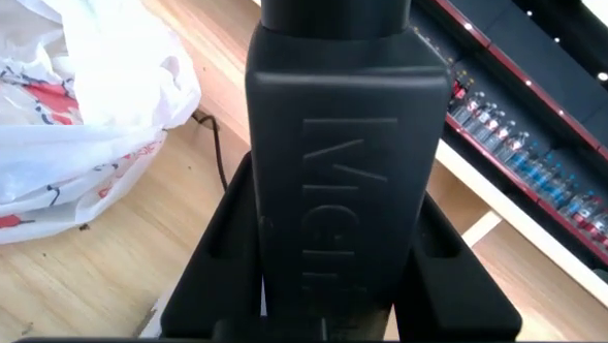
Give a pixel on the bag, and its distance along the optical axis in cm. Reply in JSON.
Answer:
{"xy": [61, 129], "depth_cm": 18.3}

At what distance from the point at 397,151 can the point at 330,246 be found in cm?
2.6

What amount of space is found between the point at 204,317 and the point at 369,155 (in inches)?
1.75

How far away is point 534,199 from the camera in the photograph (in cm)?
190.0

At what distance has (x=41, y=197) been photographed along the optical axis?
16.6 centimetres

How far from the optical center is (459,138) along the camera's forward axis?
1973 mm

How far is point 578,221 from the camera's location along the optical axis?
6.284 feet

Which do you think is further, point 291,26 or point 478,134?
point 478,134

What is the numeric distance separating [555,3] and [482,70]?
2.042ft

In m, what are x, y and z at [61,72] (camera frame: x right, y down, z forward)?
(-0.218, -0.089, 0.295)

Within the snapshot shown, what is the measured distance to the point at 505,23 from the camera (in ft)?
6.509

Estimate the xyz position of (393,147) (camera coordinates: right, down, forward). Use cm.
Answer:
(1.6, -0.4, 6.1)

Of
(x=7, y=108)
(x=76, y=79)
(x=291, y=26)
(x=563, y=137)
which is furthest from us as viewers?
(x=563, y=137)

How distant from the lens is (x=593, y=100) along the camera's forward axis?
1.995 meters

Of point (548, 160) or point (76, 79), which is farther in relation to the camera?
point (548, 160)

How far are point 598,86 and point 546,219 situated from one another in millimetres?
841

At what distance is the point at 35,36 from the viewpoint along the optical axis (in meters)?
0.303

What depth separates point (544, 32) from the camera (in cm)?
199.1
